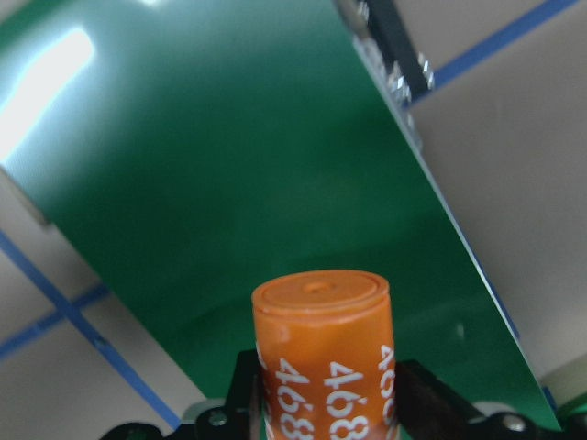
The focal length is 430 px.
the surface at (415,297) depth = 8 in
camera-nearest of the surface at (204,317) and the surface at (544,178) = the surface at (204,317)
lens-to-surface at (177,412) distance = 13 in
